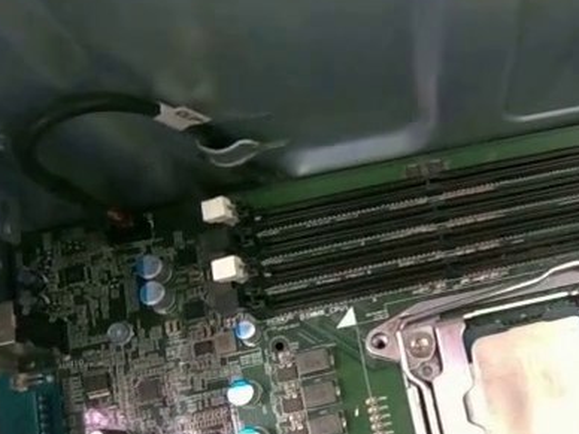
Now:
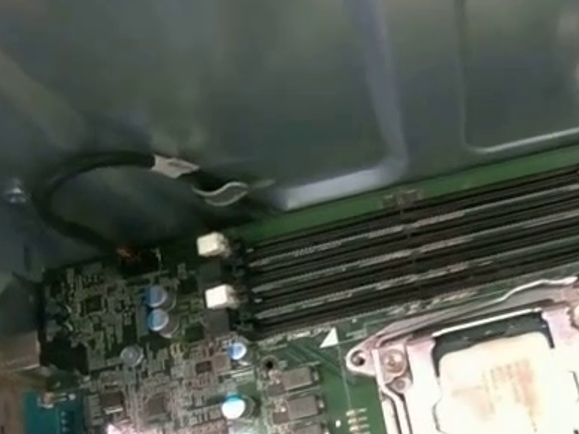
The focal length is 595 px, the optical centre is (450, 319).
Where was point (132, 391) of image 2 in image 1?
[120, 373]
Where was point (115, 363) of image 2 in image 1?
[101, 341]
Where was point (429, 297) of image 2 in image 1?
[456, 276]
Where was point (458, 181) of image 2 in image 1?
[488, 151]
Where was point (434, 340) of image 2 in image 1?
[465, 323]
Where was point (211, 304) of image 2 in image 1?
[217, 277]
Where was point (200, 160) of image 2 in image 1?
[210, 112]
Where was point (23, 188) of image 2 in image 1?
[1, 133]
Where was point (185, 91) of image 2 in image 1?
[207, 24]
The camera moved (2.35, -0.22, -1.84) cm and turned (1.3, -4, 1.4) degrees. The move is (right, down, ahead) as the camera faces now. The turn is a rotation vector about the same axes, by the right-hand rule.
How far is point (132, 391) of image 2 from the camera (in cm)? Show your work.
Same point in image 1: (120, 373)
Lens distortion: small
With the camera's turn undone = (120, 373) rotated by (-1.3, 4, -1.4) degrees = (173, 392)
Disparity in x = 173 − 132 = 41 px
Pixels from centre = 173 − 450 = -277 px
Depth = (focal length × move right − pixels from centre × move ahead) ÷ disparity = (595 × 2.35 − (-277) × (-1.84)) ÷ 41 = (1398.25 − 509.68) ÷ 41 = 888.57 ÷ 41 = 21.7 cm
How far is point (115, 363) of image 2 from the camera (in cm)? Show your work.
Same point in image 1: (101, 341)
Lens distortion: small
With the camera's turn undone = (101, 341) rotated by (-1.3, 4, -1.4) degrees = (155, 361)
Disparity in x = 155 − 115 = 40 px
Pixels from centre = 155 − 450 = -295 px
Depth = (focal length × move right − pixels from centre × move ahead) ÷ disparity = (595 × 2.35 − (-295) × (-1.84)) ÷ 40 = (1398.25 − 542.8) ÷ 40 = 855.45 ÷ 40 = 21.4 cm
